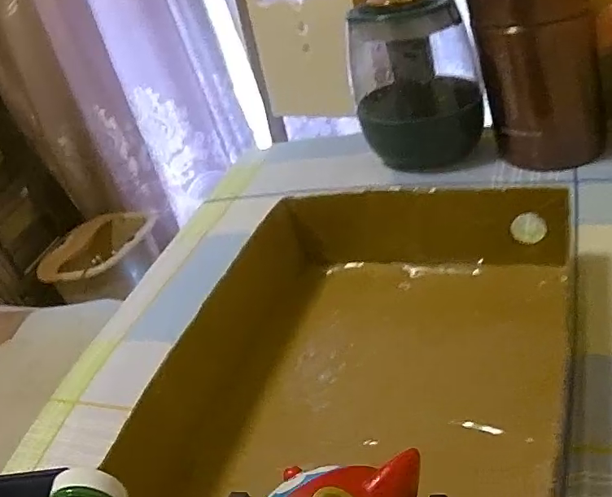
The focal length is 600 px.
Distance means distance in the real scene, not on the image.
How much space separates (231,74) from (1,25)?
0.891 metres

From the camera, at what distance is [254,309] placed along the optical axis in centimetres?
41.5

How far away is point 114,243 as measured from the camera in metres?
2.056

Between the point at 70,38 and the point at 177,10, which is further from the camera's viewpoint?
the point at 70,38

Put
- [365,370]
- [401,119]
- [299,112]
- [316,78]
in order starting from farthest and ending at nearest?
[299,112], [316,78], [401,119], [365,370]

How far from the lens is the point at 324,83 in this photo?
1311 mm

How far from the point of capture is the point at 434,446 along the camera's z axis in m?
0.309

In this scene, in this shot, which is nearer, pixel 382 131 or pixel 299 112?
pixel 382 131

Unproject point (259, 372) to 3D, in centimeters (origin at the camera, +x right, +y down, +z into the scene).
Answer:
(-3.1, 8.1, 39.6)

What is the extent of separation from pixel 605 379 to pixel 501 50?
30.6 cm

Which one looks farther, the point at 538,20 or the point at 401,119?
the point at 401,119

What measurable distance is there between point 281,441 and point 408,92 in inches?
13.94

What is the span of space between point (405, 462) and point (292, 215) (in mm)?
349

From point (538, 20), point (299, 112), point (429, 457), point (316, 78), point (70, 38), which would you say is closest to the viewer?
point (429, 457)

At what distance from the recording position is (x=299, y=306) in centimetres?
44.5

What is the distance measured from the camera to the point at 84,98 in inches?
72.31

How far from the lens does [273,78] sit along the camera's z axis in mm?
1413

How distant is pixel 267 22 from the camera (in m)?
1.334

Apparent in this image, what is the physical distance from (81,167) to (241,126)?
69.8cm

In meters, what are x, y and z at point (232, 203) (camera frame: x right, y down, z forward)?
(-0.077, -0.048, 0.638)

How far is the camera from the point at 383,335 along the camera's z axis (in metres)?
0.396

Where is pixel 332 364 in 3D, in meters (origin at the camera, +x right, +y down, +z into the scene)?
(0.017, 0.074, 0.387)

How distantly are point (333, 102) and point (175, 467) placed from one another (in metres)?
1.102
